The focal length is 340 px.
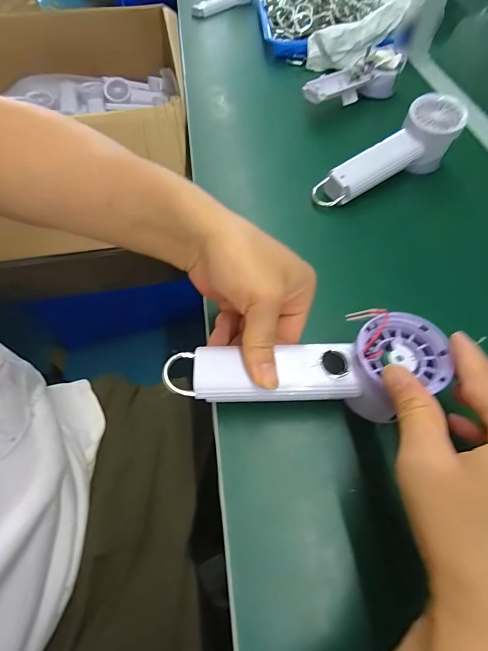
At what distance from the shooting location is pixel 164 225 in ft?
0.824

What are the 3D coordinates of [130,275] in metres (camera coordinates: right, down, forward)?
(-0.270, -0.117, 0.815)

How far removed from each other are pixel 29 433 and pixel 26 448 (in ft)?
0.043

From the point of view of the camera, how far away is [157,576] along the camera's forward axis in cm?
32.6

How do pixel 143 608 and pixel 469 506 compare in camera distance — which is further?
pixel 143 608

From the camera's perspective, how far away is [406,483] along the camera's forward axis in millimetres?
163

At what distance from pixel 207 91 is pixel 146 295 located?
508mm

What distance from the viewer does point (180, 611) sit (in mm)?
320

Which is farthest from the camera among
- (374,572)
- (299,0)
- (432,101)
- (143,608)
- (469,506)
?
(299,0)

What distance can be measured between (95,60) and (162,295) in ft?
2.175

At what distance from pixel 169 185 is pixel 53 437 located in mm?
256

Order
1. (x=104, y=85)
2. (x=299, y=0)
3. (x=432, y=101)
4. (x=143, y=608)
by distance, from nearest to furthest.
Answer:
1. (x=143, y=608)
2. (x=432, y=101)
3. (x=299, y=0)
4. (x=104, y=85)

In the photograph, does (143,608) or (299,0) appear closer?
(143,608)

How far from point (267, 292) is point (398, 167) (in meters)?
0.293

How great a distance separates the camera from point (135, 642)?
0.305 meters

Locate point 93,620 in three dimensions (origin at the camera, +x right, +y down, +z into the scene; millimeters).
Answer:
(-132, 257, 300)

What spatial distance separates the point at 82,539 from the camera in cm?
31.9

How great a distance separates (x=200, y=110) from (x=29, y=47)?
1.882 feet

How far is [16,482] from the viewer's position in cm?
27.7

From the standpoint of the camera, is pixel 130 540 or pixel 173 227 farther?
pixel 130 540

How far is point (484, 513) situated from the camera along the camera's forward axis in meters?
0.142

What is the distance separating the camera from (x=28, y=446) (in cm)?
30.1

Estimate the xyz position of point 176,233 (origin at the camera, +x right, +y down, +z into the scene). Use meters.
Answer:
(-0.049, -0.066, 0.249)
